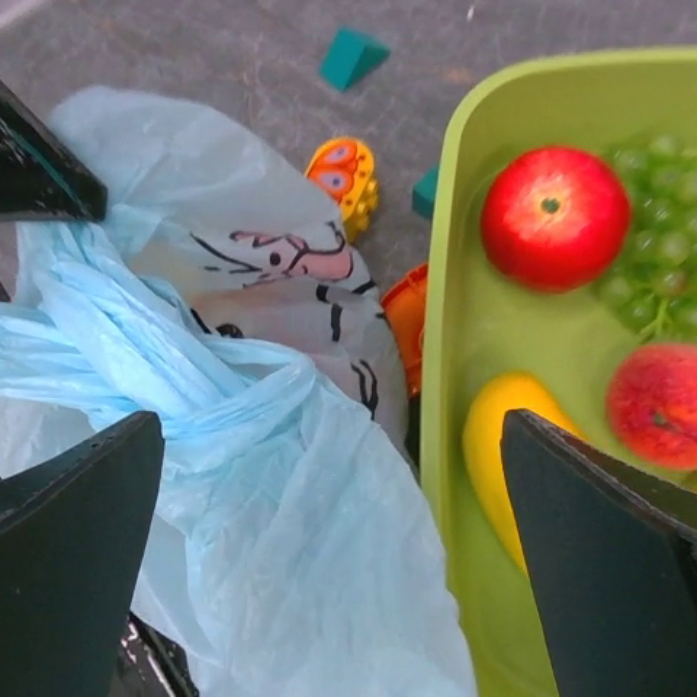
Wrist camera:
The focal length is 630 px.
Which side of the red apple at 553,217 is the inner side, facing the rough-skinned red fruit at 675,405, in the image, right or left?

right

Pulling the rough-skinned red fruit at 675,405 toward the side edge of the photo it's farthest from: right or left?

left

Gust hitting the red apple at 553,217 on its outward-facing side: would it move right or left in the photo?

left

